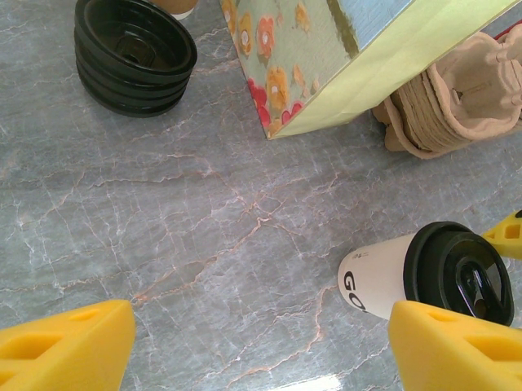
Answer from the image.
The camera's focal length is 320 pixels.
Operator: What's the along-axis gap between the gripper tips and the black lid seen at <455, 272>, in mm?
Robot: 103 mm
Operator: To get my fingers lined up with the black lid seen at <455, 272>, which way and how far do I move sideways, in mm?
Robot: right 131 mm
